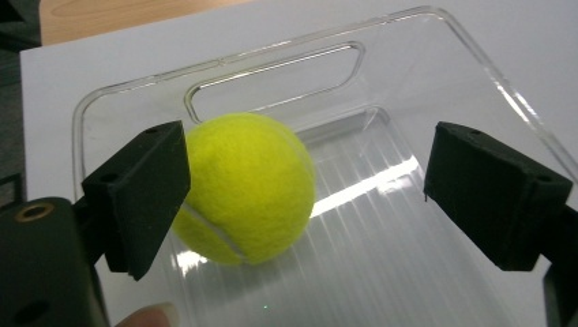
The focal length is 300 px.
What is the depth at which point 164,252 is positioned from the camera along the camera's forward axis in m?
0.15

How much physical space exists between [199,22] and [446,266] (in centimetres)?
23.4

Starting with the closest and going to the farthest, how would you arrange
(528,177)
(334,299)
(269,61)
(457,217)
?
(528,177)
(457,217)
(334,299)
(269,61)

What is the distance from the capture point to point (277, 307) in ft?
0.48

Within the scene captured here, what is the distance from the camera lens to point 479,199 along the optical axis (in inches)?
3.06

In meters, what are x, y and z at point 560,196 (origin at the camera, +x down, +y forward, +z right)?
(0.007, 0.063, 0.059)

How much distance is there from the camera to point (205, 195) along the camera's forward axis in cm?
11.5

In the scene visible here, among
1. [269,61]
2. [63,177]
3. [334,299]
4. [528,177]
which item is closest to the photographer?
[528,177]

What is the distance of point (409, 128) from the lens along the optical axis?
0.19 m

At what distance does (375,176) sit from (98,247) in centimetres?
14.6

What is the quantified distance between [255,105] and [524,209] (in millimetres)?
156

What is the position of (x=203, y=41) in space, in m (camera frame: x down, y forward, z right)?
(-0.090, 0.219, -0.062)

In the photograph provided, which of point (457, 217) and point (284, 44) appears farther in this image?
point (284, 44)

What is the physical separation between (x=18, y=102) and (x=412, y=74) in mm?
1183

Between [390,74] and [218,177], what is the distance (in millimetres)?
154

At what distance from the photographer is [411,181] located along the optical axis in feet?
0.57

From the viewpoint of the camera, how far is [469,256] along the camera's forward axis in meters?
0.16

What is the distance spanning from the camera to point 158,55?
8.37 inches

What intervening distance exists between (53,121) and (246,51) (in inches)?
5.29

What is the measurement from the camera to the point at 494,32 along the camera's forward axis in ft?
0.76

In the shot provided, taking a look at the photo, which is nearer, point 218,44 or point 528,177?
point 528,177

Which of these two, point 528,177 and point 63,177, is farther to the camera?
point 63,177

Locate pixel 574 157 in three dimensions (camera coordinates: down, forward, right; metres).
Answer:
(-0.004, 0.187, 0.183)
